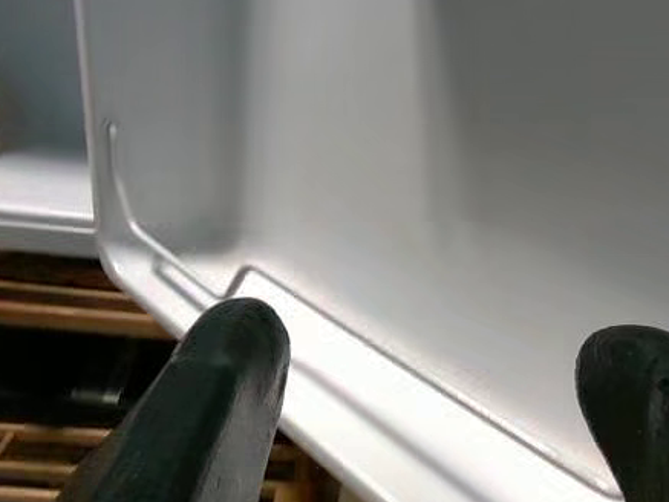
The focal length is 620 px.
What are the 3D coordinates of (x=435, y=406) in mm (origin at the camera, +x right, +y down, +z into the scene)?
(39, 59, 230)

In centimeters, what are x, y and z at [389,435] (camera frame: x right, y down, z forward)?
(2.0, 6.7, 21.9)

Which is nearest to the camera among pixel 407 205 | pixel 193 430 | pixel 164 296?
pixel 193 430

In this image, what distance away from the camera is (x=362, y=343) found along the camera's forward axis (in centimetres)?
26.4

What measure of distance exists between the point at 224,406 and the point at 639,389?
5.4 cm

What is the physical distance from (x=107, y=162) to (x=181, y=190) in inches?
1.58

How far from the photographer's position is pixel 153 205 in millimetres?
360

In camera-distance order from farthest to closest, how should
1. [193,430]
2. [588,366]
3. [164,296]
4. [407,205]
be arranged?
[164,296]
[407,205]
[588,366]
[193,430]

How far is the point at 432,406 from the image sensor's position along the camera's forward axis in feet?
0.755

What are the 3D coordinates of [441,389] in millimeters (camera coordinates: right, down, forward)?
(42, 54, 235)

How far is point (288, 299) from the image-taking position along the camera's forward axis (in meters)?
0.295

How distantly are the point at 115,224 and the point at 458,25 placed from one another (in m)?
0.223

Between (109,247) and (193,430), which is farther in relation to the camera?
(109,247)

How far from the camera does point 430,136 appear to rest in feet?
0.763

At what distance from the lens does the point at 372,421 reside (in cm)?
22.6

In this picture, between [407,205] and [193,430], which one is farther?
[407,205]

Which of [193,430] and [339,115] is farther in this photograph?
[339,115]

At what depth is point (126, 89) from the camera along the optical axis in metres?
0.339

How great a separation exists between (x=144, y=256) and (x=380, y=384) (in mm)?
165

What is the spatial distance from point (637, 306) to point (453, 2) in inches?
4.74

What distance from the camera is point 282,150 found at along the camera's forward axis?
308 millimetres

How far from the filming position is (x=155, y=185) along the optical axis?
0.359 meters

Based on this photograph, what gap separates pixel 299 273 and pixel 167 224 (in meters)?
0.098
